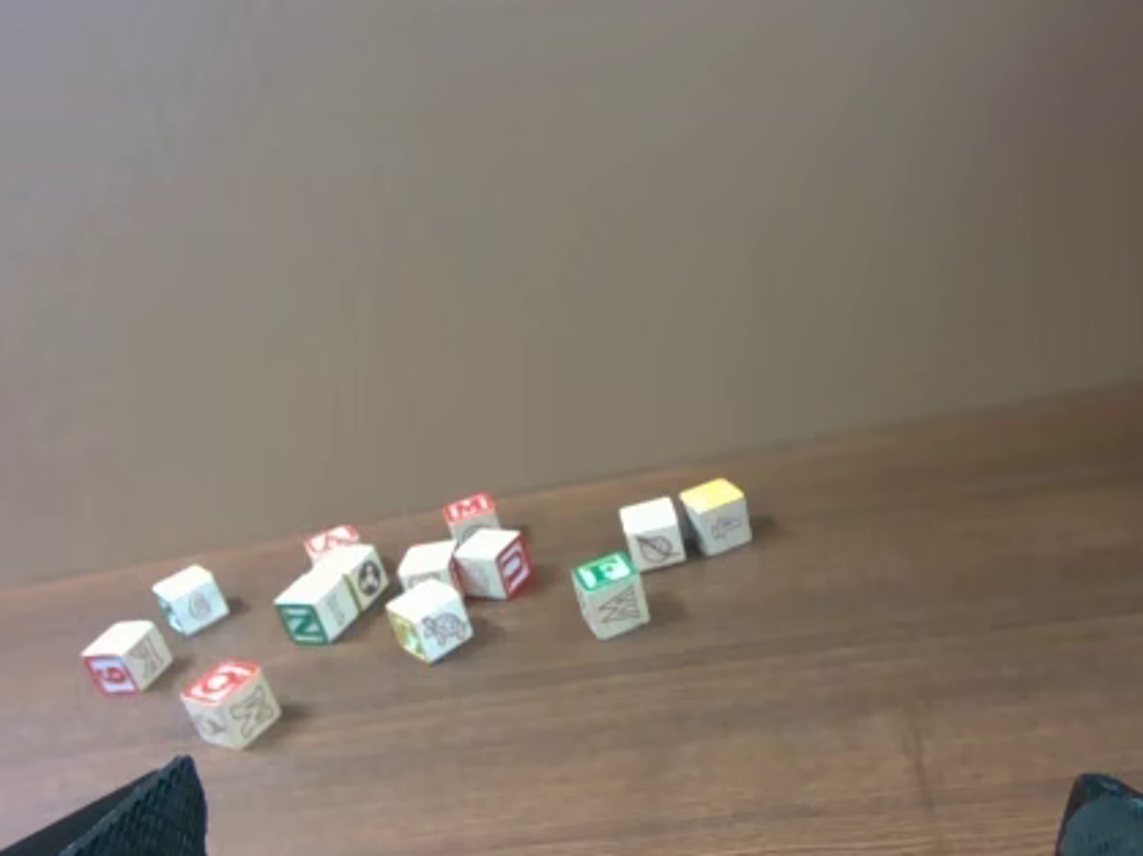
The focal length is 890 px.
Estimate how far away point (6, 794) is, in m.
0.445
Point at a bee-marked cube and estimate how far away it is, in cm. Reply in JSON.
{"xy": [231, 698], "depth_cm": 43.2}
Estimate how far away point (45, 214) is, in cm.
57.3
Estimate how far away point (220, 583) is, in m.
0.620
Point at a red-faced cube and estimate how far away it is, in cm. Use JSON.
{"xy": [490, 556], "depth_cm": 50.5}
